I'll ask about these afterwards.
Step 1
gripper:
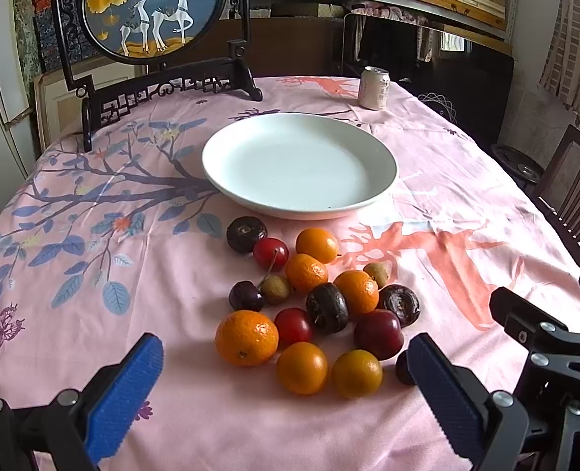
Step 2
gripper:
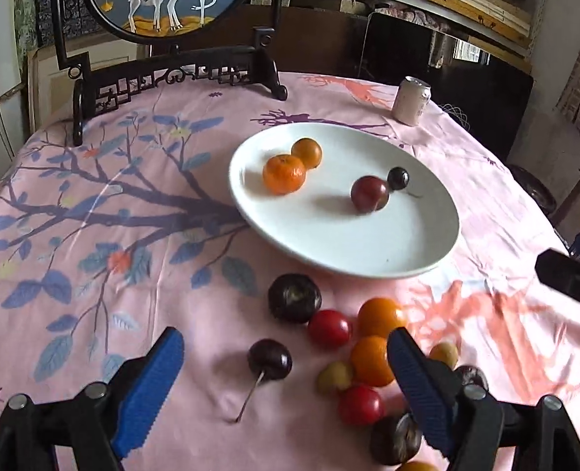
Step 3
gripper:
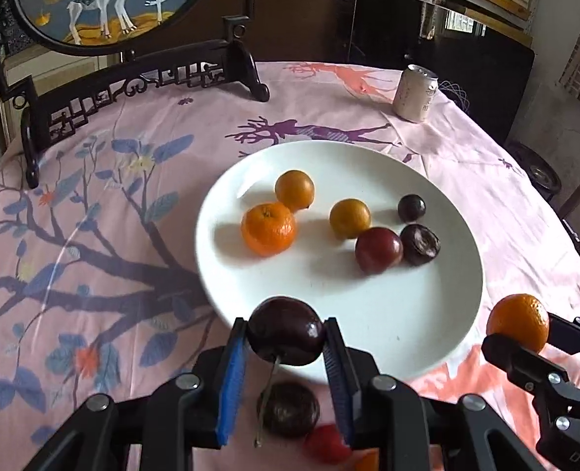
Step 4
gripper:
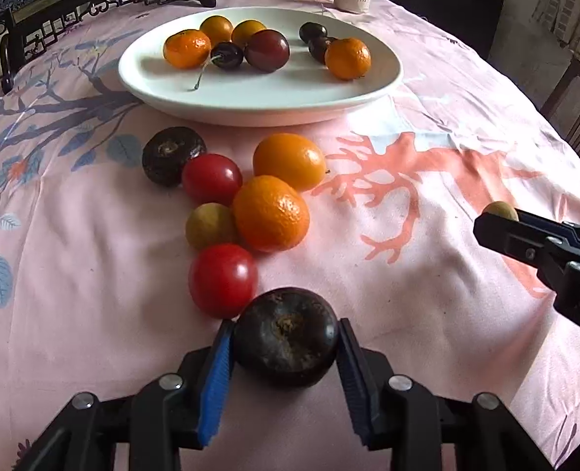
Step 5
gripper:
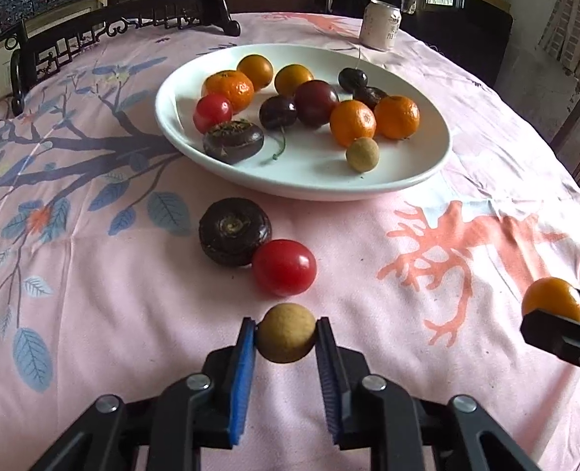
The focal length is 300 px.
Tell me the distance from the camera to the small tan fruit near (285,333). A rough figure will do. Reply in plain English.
Close to 0.11 m.

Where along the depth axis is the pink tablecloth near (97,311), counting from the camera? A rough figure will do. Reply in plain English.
Its depth is about 0.14 m.

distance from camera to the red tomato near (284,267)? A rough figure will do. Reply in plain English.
Estimated at 0.14 m.

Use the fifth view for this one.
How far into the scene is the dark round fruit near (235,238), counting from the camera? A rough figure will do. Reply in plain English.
Close to 0.16 m.

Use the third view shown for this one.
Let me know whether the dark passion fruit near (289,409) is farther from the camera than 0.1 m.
Yes.

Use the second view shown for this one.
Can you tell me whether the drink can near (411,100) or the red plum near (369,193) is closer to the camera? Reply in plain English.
The red plum is closest.

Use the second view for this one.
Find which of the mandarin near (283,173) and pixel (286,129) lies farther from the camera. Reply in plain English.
Pixel (286,129) is the farther one.

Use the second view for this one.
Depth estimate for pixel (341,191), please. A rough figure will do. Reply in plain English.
I'd estimate 0.34 m.

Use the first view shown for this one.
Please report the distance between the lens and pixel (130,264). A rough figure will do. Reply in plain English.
0.28 m.

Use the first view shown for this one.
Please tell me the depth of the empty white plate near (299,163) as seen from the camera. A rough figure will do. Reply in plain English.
The camera is 0.41 m from the empty white plate near (299,163).

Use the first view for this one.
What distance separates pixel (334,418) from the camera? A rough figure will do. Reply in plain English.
0.18 m.

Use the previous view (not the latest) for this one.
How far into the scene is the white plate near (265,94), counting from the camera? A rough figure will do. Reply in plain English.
The depth is 0.22 m.

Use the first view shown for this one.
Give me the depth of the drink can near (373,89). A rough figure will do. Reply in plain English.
0.57 m or so.

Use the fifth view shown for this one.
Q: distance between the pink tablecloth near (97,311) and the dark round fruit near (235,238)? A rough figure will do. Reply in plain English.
approx 0.09 m

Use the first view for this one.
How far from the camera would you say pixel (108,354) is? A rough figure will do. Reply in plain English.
0.21 m from the camera.

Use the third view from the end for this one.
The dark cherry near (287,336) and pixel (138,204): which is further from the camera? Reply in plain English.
That's pixel (138,204).

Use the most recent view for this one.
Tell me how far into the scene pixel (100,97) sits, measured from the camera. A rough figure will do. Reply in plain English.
The depth is 0.28 m.

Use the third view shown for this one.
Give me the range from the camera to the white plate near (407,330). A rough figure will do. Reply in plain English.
Looks like 0.22 m.

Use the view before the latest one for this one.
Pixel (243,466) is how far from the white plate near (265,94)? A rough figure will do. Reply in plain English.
~0.24 m

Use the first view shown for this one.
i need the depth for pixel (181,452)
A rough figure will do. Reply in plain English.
I'd say 0.15 m.

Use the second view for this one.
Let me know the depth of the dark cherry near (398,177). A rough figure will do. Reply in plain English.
The camera is 0.34 m from the dark cherry near (398,177).

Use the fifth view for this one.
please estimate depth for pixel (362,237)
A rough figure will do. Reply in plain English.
Pixel (362,237) sits about 0.19 m away.

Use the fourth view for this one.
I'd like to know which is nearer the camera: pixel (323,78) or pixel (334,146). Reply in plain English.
Pixel (334,146) is closer.

